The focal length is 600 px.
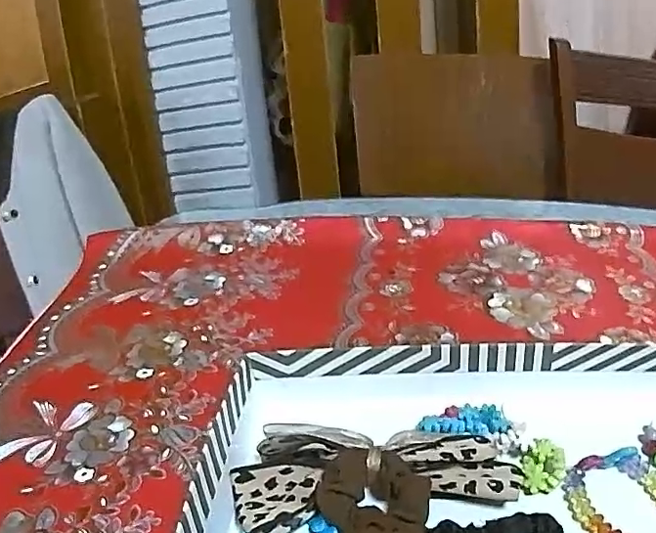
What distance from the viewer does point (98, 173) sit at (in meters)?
0.978

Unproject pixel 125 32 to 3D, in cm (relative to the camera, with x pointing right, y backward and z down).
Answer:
(-39.8, -109.7, -48.6)

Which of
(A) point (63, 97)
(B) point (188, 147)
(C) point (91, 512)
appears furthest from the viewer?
(B) point (188, 147)

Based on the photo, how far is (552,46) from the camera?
2.919 ft

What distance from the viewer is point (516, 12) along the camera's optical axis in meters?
0.982

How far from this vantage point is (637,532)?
0.240m

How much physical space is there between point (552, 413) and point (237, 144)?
98.1cm

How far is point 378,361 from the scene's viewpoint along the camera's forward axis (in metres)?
0.344

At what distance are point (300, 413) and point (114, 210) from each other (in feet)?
2.560

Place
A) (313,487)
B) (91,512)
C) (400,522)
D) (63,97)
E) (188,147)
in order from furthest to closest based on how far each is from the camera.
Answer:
1. (188,147)
2. (63,97)
3. (91,512)
4. (313,487)
5. (400,522)

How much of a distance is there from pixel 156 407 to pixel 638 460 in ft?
0.974

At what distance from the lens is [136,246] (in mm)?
626

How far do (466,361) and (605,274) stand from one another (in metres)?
0.224

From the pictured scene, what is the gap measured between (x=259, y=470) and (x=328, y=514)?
4.9 centimetres

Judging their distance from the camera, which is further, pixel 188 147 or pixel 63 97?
pixel 188 147

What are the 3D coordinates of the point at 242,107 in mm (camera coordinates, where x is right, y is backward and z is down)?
(-167, -1156, -320)

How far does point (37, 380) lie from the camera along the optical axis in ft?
1.403

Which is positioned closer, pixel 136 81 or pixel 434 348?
pixel 434 348

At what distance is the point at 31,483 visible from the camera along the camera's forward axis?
322 mm

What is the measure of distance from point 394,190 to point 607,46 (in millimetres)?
532

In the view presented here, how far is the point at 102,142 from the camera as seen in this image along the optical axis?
3.763 feet

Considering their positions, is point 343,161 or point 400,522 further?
point 343,161

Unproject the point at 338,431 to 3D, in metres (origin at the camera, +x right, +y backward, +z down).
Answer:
(0.005, -0.289, 0.081)
